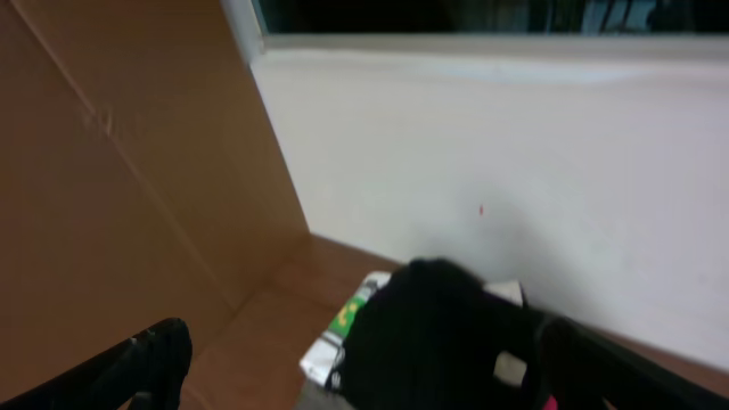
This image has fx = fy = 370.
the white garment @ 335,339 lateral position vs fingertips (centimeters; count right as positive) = -4
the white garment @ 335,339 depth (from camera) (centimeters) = 47
